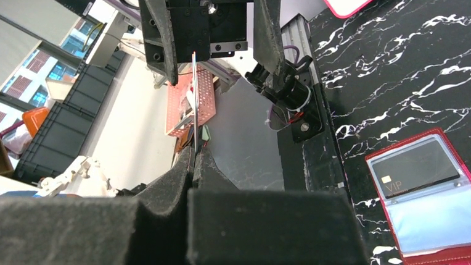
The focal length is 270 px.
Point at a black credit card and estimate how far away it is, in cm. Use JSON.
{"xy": [420, 168], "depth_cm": 34.4}
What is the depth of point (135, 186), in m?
2.301
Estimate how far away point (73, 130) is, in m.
2.209
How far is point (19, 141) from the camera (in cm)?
207.8
